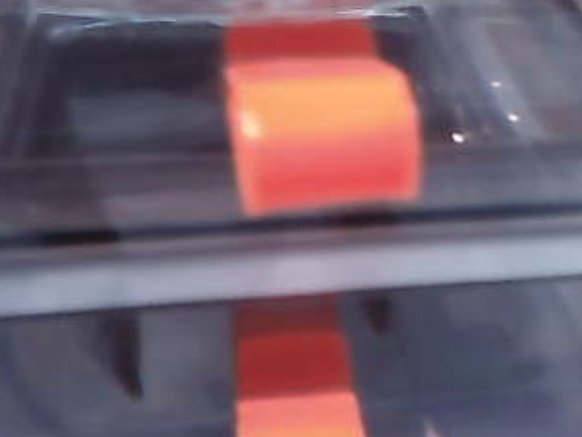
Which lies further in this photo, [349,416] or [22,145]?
[349,416]

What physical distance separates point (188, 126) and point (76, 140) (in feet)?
0.04

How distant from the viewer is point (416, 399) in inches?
5.08

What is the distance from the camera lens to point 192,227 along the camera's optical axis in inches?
3.98

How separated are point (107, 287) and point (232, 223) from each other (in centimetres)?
1.6

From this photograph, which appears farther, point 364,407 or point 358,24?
point 364,407

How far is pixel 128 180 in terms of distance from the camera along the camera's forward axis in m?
0.10

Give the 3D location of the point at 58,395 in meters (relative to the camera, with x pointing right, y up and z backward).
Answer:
(-0.030, -0.023, -0.121)

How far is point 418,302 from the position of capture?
0.393ft

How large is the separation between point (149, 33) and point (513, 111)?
0.04 m

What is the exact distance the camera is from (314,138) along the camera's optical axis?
0.262 ft

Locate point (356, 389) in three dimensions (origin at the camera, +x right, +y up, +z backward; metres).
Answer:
(0.009, -0.024, -0.127)

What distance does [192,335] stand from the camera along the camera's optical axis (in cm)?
11.9

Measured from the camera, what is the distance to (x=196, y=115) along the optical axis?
95 millimetres

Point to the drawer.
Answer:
(291, 138)

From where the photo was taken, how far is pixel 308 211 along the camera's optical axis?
0.335 feet

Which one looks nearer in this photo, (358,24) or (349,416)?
(358,24)
